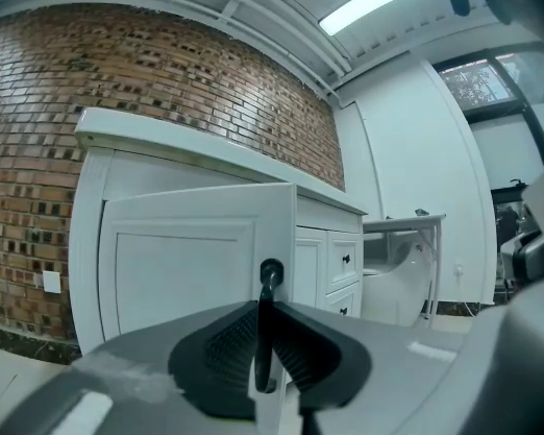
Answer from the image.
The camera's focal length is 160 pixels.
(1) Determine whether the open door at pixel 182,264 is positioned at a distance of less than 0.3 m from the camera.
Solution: yes
